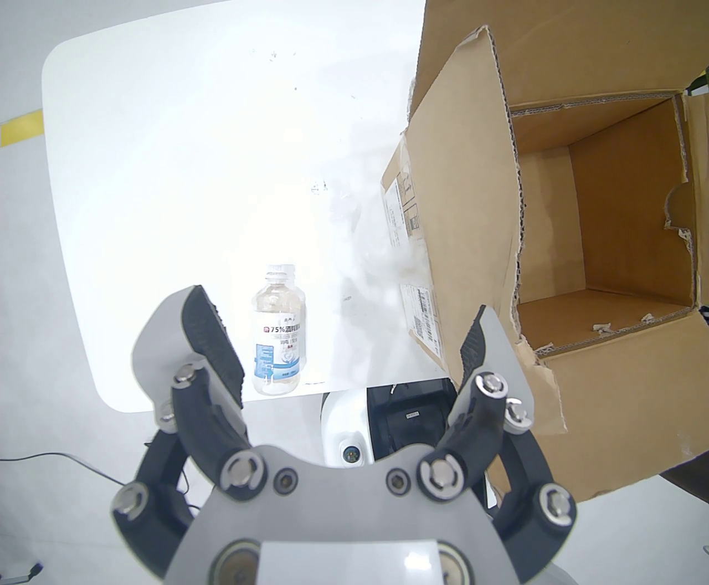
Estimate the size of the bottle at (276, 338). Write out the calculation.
True size ≈ 17.6 cm
Opposite edges: (276, 265), (276, 394)
Apparent size = 394 − 265 = 129 px
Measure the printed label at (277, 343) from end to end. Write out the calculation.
True size ≈ 8.9 cm
Opposite edges: (277, 313), (277, 379)
Apparent size = 379 − 313 = 66 px
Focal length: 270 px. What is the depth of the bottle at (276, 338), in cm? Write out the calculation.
Depth = focal length × true size ÷ apparent size = 270 × 17.6 ÷ 129 = 36.8 cm
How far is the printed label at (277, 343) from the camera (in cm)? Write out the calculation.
Depth = focal length × true size ÷ apparent size = 270 × 8.9 ÷ 66 = 36.4 cm
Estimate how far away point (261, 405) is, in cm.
105.9
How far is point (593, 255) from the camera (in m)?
0.362
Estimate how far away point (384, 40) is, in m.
0.354
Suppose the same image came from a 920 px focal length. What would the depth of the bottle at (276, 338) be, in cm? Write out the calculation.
Depth = focal length × true size ÷ apparent size = 920 × 17.6 ÷ 129 = 125.5 cm
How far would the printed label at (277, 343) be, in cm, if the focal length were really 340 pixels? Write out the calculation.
Depth = focal length × true size ÷ apparent size = 340 × 8.9 ÷ 66 = 45.8 cm
